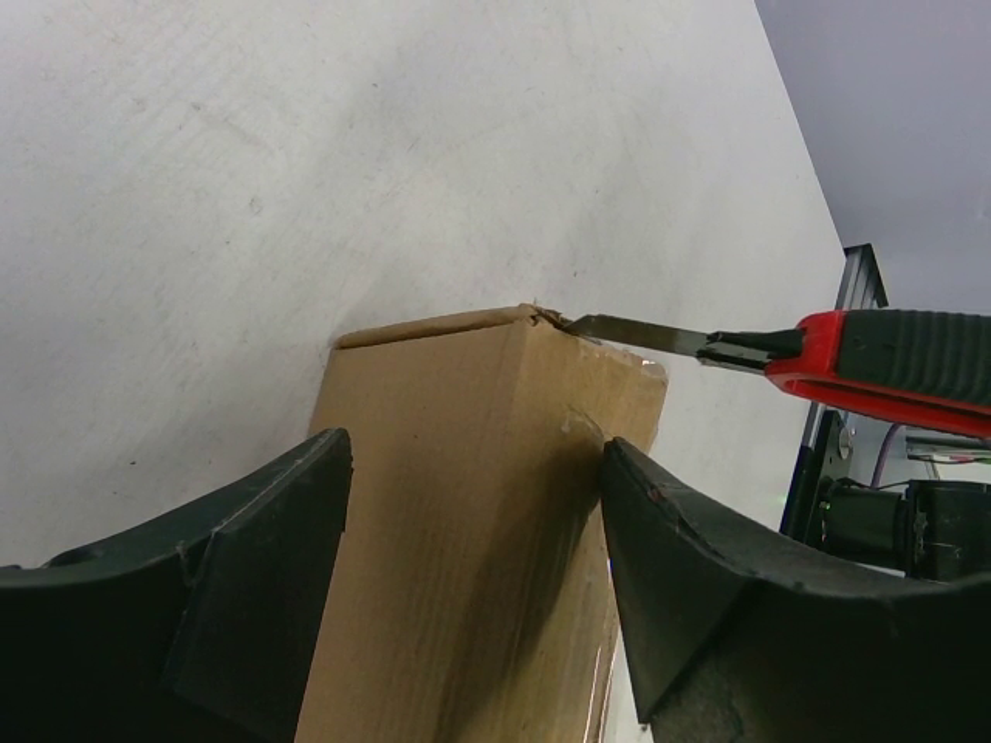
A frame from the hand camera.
Which of the two, the red-and-black utility knife at 909,367 or the box at 469,630, is closer to the gripper's fingertips right now?
box
Would translating the gripper in the image's +x direction increase its horizontal distance from the blade at 593,325? Write 1 for yes and 0 for no.
0
In the image, to move the box at 469,630 to the blade at 593,325, is the direction down or up?
up
